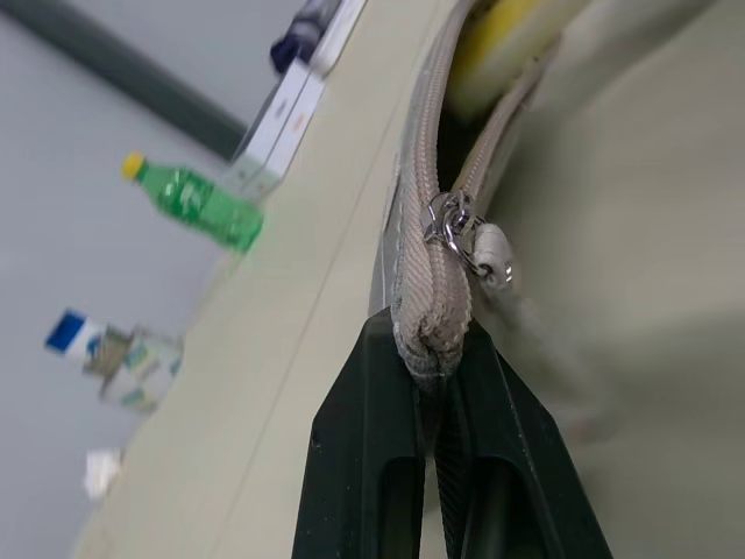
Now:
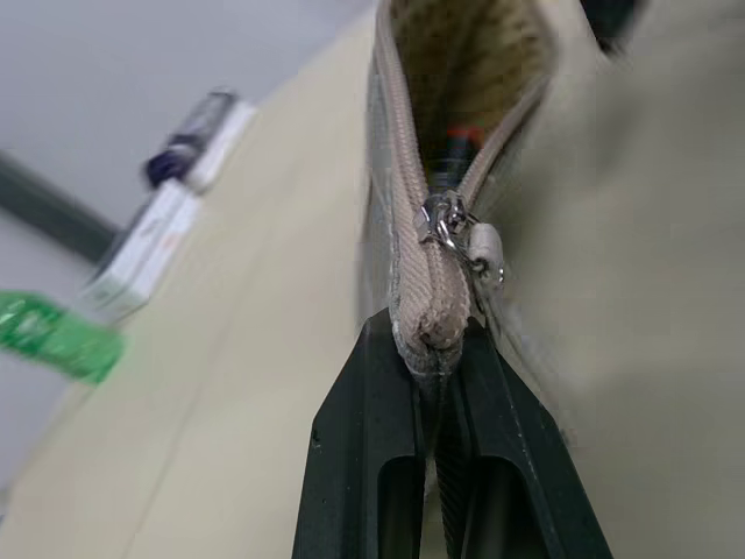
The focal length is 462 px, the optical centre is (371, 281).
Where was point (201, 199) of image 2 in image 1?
[326, 81]
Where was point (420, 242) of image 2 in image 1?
moved
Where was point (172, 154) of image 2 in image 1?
[295, 37]
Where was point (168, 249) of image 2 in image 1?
[297, 130]
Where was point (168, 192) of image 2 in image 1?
[294, 74]
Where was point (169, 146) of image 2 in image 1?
[292, 27]
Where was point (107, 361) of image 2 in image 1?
[252, 232]
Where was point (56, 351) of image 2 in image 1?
[212, 218]
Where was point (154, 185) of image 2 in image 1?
[279, 69]
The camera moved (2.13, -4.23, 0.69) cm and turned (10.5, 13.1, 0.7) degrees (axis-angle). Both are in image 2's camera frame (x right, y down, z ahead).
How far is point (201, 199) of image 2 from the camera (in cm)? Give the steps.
Match in image 1: (326, 81)
Lens distortion: small
With the camera's turn undone = (326, 81) rotated by (-10.5, -13.1, -0.7) degrees = (219, 169)
Shift in y = 169 - 199 = -30 px
Pixels from centre = 169 - 281 = -112 px
Depth = (focal length * move down - pixels from centre * move ahead) / shift = (462 * (-4.23) - (-112) * 0.69) / (-30) = (-1954.26 - (-77.28)) / (-30) = -1876.98 / (-30) = 62.6 cm
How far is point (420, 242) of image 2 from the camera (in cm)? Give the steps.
Match in image 1: it moved, so can't triangulate
Depth by eye ~ 7.5 cm
